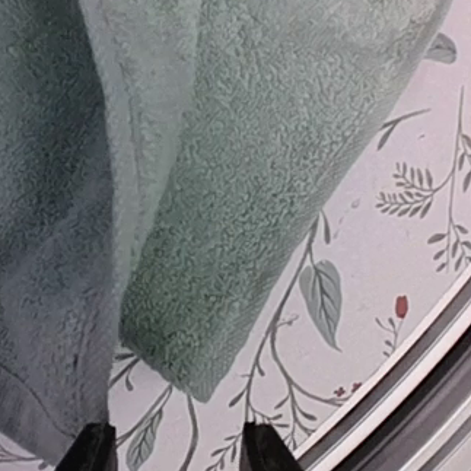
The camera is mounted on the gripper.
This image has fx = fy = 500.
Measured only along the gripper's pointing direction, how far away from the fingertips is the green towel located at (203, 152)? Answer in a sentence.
For the fingertips to be even with the green towel located at (203, 152), the arm must advance 7.6 cm.
